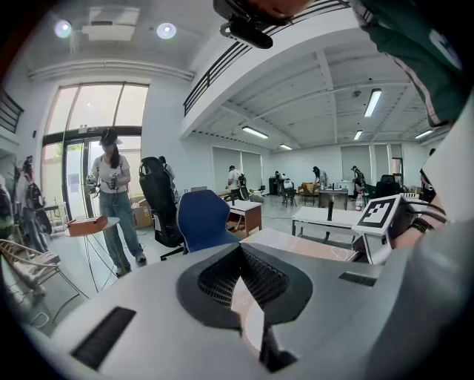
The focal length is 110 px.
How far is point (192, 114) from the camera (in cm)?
228.4
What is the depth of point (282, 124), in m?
3.135
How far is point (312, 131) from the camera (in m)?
3.492
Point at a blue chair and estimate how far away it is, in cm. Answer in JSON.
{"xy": [201, 219], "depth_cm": 82.9}
